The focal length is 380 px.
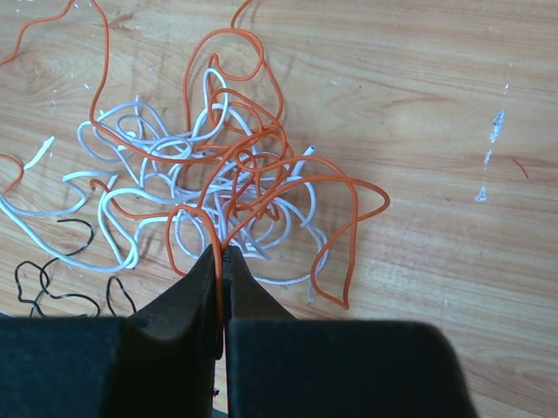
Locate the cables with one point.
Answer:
(206, 183)

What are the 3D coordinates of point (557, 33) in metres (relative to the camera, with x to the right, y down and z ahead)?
(0.122, -0.078, 0.178)

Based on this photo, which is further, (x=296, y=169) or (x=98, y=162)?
(x=98, y=162)

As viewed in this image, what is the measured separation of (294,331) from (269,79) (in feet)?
0.612

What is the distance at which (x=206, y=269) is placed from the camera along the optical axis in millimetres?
113

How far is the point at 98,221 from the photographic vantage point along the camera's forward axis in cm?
22.1

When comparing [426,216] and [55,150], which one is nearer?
[426,216]

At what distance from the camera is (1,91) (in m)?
0.237

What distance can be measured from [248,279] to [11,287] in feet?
0.703

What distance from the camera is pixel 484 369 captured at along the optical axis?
181 mm

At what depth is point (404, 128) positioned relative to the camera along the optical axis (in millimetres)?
189

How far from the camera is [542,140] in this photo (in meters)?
0.178

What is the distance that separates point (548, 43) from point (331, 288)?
14.8 centimetres

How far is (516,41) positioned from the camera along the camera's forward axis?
181mm

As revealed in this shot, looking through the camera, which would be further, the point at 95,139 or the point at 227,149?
the point at 95,139

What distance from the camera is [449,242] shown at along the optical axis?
18.4cm

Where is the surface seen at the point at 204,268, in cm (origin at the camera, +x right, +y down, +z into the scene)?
(-2.3, 1.9, 11.5)

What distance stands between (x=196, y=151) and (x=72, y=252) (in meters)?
0.102
